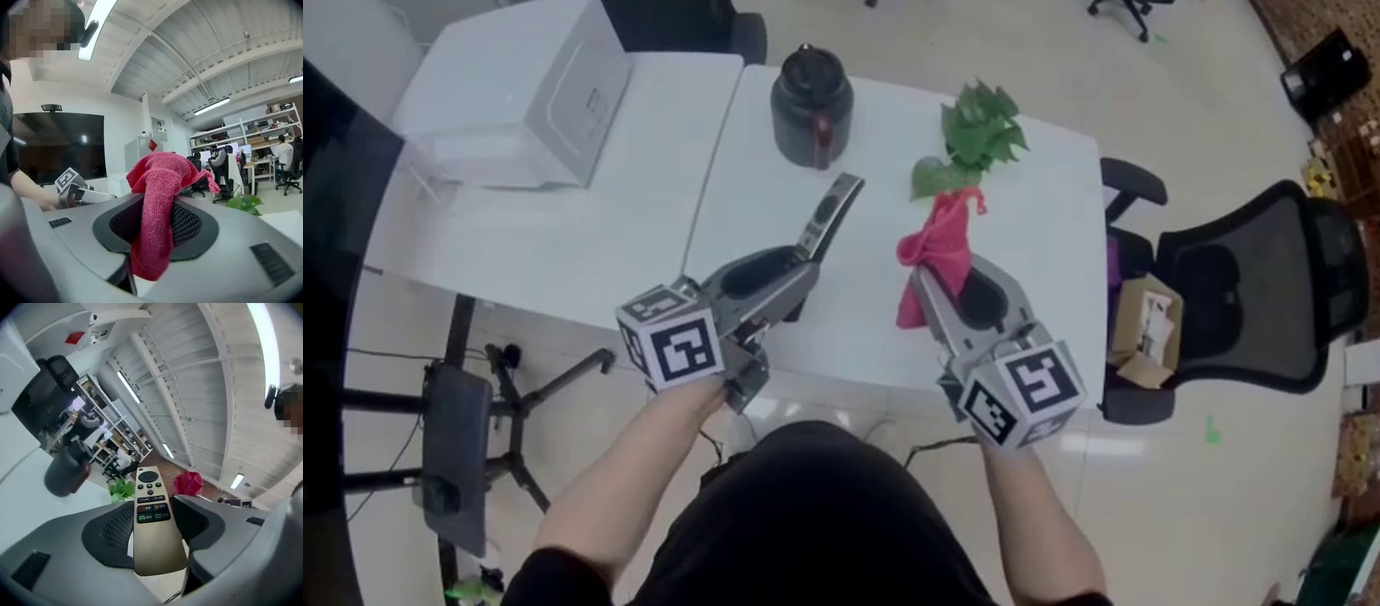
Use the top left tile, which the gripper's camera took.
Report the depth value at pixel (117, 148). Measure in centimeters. Approx. 161.8 cm
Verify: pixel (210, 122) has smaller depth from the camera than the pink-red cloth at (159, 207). Nope
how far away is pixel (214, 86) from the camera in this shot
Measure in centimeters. Approx. 173.0 cm
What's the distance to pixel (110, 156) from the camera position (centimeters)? Approx. 152.0 cm
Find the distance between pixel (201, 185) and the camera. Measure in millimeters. Approx. 2099 mm
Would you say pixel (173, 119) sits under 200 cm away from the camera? Nope
